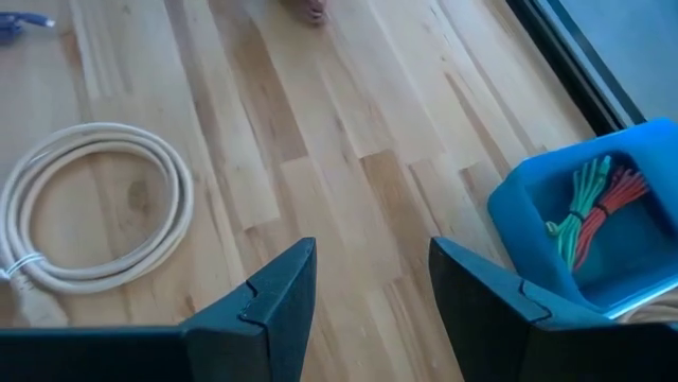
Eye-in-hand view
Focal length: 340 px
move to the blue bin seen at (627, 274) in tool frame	Right by 255 millimeters, then down by 129 millimeters, then forward by 178 millimeters
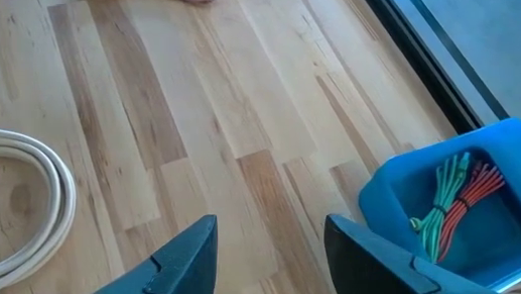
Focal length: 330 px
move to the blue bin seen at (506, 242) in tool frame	Right by 269 millimeters, then down by 137 millimeters, then forward by 203 millimeters
